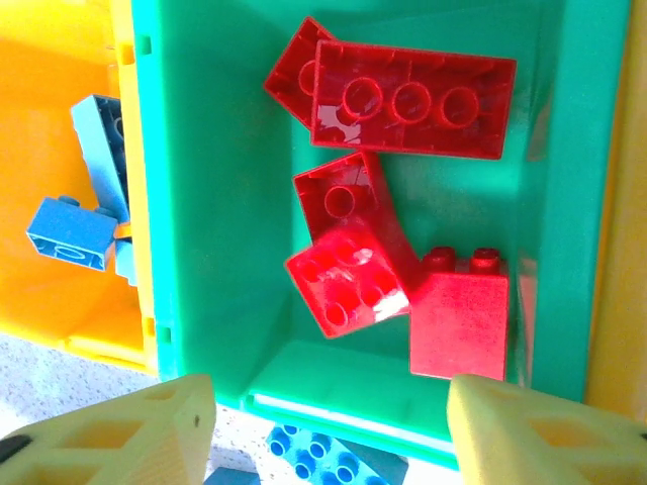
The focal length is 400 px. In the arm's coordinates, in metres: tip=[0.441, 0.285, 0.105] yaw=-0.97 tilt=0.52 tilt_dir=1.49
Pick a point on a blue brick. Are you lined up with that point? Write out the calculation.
Blue brick: pixel (68, 232)
Where the gripper would land: (389, 326)
Gap right in the image ≈ -0.146 m
Gap up in the image ≈ 0.031 m
Image right, in the arm's axes = (cos(yaw), sin(yaw)) = (cos(-0.97), sin(-0.97)) = (0.565, -0.825)
Image up, in the arm's axes = (-sin(yaw), cos(yaw)) = (0.825, 0.565)
Move = gap right × image right + gap up × image up = -0.146 × (0.565, -0.825) + 0.031 × (0.825, 0.565) = (-0.057, 0.138) m
Goal = tip + move = (0.441, 0.285) + (-0.057, 0.138) = (0.384, 0.423) m
Distance to move = √((-0.057)² + 0.138²) = 0.149 m
Lined up (within 0.02 m)? 0.149 ≥ 0.02, so no
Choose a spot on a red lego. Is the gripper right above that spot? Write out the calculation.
Red lego: pixel (382, 98)
Where the gripper would land: (389, 326)
Gap right in the image ≈ -0.002 m
Gap up in the image ≈ 0.077 m
Image right, in the arm's axes = (cos(yaw), sin(yaw)) = (cos(-0.97), sin(-0.97)) = (0.565, -0.825)
Image up, in the arm's axes = (-sin(yaw), cos(yaw)) = (0.825, 0.565)
Move = gap right × image right + gap up × image up = -0.002 × (0.565, -0.825) + 0.077 × (0.825, 0.565) = (0.062, 0.045) m
Goal = tip + move = (0.441, 0.285) + (0.062, 0.045) = (0.503, 0.330) m
Distance to move = √(0.062² + 0.045²) = 0.077 m
Lined up (within 0.02 m)? 0.077 ≥ 0.02, so no
